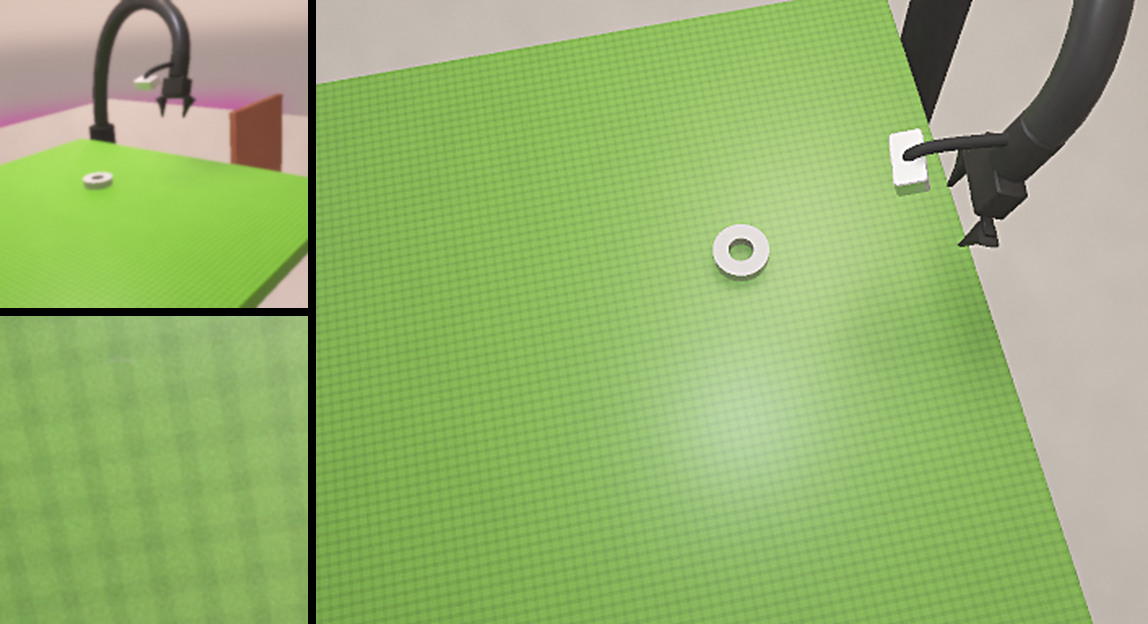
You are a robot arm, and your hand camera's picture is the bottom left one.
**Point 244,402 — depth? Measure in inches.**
About 8.2 in

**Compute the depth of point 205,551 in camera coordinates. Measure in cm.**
About 21.6 cm

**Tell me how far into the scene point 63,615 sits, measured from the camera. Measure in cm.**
About 22.2 cm

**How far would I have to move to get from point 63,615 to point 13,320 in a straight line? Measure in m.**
About 0.074 m

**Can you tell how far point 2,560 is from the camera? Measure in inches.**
About 8.6 in

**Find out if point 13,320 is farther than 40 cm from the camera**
No

